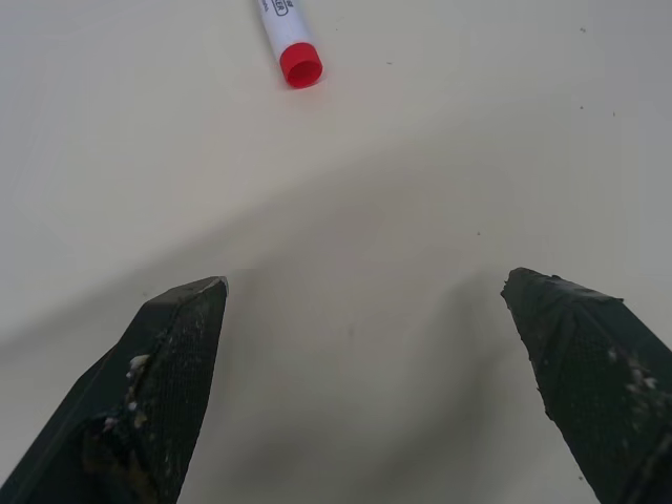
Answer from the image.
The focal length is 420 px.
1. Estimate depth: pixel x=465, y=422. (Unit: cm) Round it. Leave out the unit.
11
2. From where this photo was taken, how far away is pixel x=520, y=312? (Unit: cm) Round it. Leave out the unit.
9
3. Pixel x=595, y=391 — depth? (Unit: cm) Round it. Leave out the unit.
7
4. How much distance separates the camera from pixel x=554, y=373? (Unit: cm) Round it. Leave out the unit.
8
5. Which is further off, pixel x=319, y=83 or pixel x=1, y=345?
pixel x=319, y=83
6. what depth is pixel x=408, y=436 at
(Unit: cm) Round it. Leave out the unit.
11
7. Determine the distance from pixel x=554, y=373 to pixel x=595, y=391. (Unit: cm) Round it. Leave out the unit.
1
